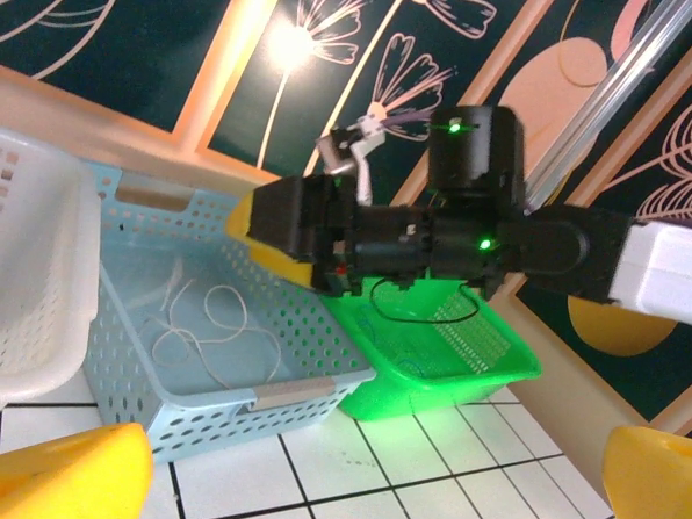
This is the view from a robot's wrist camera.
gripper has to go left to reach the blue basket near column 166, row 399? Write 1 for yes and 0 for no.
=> 1
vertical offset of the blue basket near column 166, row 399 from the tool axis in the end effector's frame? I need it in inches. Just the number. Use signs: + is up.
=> -4.1
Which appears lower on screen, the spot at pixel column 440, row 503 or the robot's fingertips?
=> the spot at pixel column 440, row 503
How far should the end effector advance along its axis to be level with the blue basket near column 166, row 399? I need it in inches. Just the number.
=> 5.3
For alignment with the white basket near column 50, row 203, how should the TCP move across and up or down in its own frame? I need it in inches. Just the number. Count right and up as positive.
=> [-9.8, -1.2]
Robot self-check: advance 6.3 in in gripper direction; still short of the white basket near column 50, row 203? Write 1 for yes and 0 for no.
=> 1
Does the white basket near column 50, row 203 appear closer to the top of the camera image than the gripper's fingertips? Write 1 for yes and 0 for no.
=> 1
